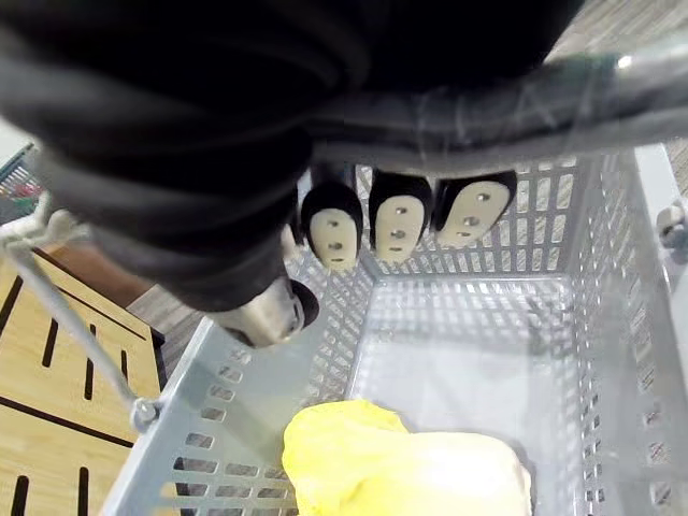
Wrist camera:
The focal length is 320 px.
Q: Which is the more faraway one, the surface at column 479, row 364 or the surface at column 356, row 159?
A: The surface at column 479, row 364.
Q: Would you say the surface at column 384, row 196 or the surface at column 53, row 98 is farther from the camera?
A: The surface at column 384, row 196 is further away.
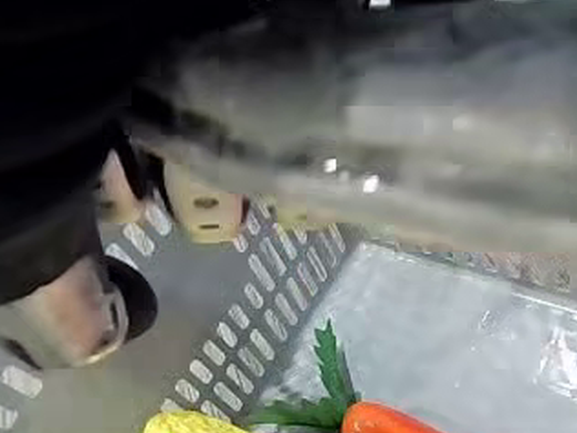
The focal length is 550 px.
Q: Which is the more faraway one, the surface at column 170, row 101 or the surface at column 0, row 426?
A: The surface at column 0, row 426.
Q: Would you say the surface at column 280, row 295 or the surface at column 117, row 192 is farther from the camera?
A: The surface at column 280, row 295 is further away.
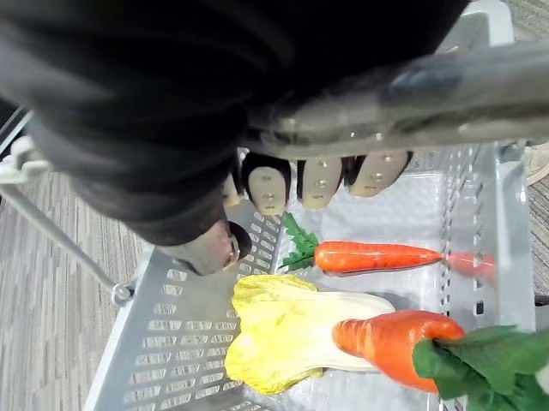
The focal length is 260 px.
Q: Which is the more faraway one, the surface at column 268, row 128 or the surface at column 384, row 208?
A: The surface at column 384, row 208.
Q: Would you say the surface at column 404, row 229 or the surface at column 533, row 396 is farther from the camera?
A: The surface at column 404, row 229 is further away.
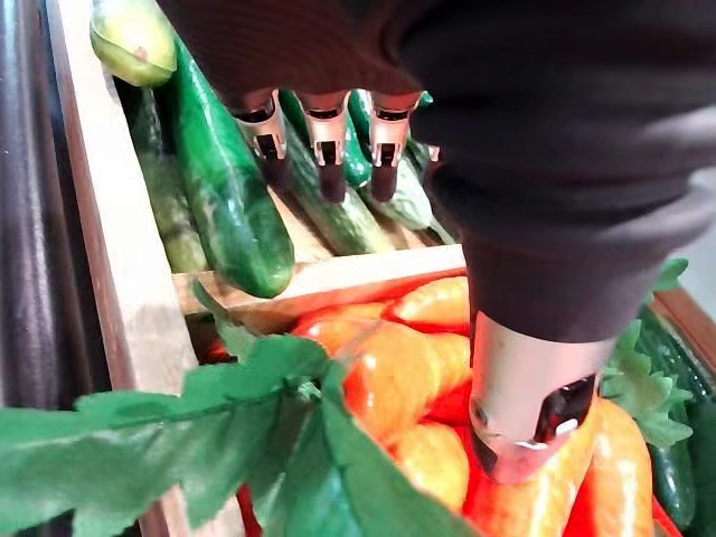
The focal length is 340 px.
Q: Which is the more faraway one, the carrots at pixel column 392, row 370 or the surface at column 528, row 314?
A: The carrots at pixel column 392, row 370.
